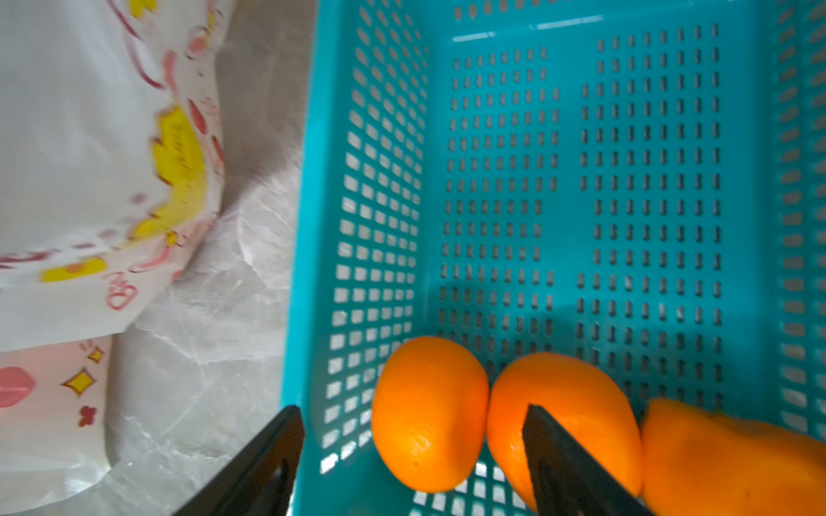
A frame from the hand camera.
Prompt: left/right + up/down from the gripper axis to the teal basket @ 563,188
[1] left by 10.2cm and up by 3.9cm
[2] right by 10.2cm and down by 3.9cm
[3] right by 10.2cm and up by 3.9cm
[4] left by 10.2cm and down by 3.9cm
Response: [3]

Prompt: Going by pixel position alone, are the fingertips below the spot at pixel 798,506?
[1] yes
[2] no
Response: [2]

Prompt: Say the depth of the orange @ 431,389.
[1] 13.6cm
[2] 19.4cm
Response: [1]

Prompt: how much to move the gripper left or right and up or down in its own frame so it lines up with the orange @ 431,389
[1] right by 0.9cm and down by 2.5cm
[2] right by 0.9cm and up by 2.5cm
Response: [1]

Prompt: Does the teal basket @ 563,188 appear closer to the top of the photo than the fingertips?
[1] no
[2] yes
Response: [2]

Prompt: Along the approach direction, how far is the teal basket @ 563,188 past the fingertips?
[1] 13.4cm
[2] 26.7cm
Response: [1]

